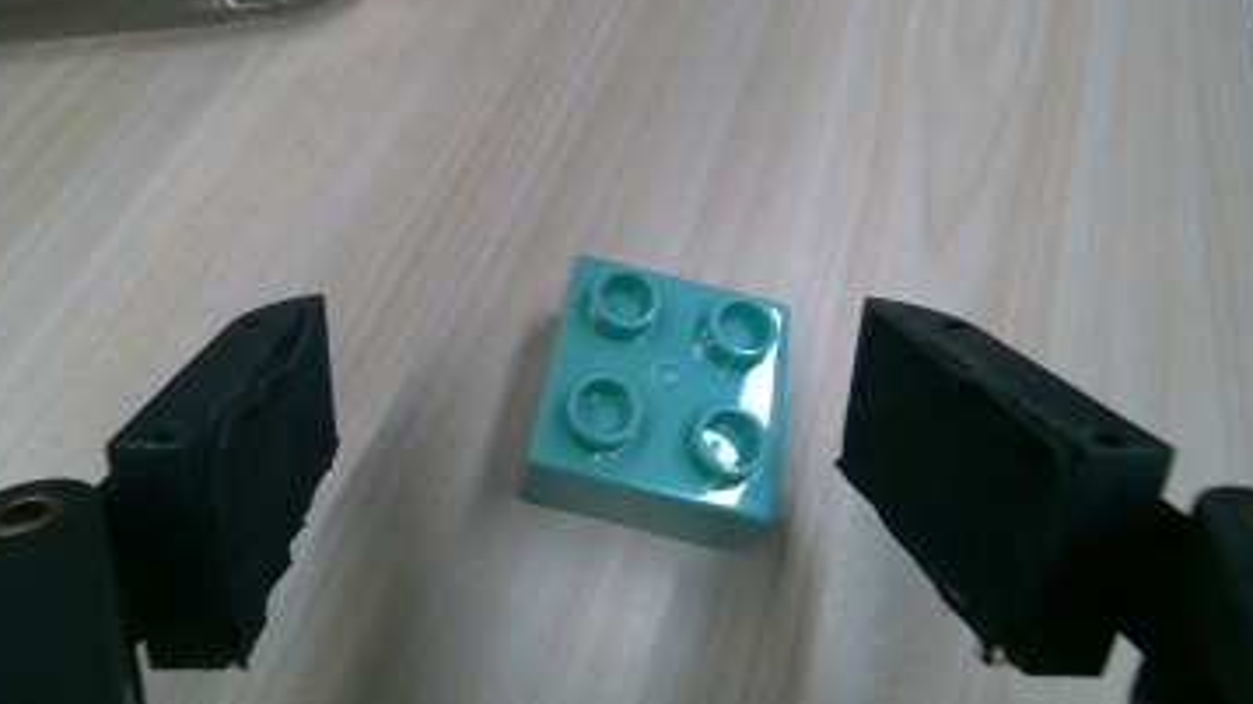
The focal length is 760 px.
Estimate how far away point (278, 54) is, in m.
0.147
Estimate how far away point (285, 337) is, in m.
0.081
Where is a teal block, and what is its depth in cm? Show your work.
Pixel: (666, 404)
Edges: (548, 376), (780, 432)
Span in the image = √((780 − 548)² + (432 − 376)²) = 239 px
Actual span ≈ 3.1 cm
Distance from the camera = focal length × actual span / span in the image = 760 × 3.1 / 239 = 9.9 cm
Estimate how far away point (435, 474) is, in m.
0.112
